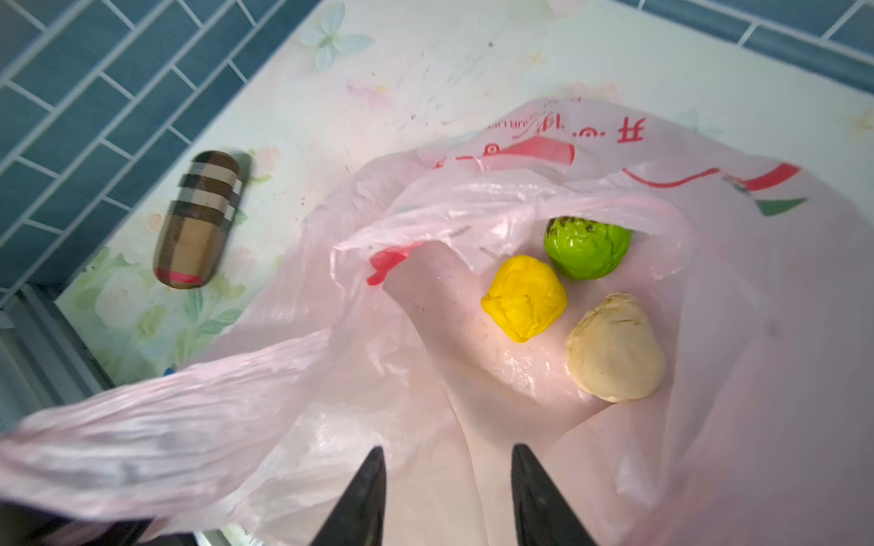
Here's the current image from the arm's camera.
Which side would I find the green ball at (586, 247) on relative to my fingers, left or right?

right

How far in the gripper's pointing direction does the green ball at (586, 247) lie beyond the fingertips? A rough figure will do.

7 inches

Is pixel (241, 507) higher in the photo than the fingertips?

no

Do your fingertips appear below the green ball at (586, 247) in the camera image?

yes

